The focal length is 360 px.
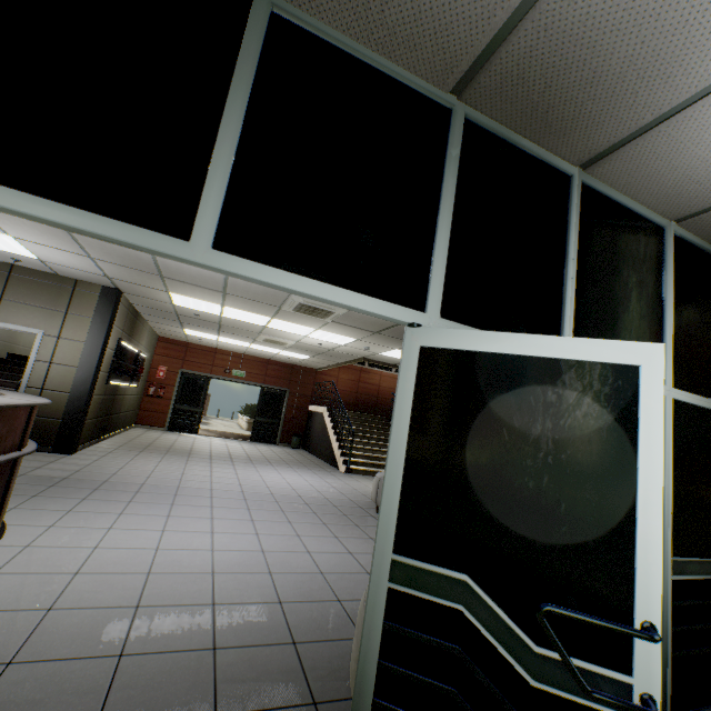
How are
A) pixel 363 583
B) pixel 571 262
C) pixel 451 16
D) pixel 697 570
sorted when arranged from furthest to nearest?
pixel 363 583
pixel 697 570
pixel 571 262
pixel 451 16

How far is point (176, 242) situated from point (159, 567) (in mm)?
2991

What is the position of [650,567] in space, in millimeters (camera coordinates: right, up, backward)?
(1040, -746, -1254)

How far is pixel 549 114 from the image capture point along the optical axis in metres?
1.95

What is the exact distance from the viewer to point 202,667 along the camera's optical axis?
201cm

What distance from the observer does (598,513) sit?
1342 mm

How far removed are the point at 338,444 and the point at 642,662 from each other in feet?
32.2

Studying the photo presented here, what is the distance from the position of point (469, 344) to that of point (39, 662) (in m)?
2.74

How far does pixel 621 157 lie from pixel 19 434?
4.87m

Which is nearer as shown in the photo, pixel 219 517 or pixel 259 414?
pixel 219 517

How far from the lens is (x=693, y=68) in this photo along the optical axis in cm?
161

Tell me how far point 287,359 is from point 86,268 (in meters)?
7.83

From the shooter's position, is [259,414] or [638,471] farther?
[259,414]

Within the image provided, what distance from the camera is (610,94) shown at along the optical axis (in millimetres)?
1788

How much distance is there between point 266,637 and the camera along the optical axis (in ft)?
7.74

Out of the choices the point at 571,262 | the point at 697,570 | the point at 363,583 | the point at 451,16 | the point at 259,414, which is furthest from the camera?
the point at 259,414

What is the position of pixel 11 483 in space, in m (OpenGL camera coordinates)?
(-2.98, -1.11, -3.08)

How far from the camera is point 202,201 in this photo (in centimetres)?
139

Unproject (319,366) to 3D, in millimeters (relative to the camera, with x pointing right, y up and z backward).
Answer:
(-1413, -413, -13914)

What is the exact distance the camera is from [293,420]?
14445mm

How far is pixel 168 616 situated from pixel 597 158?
4071 millimetres

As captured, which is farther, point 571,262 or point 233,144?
point 571,262

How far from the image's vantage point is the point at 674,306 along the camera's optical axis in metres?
2.59
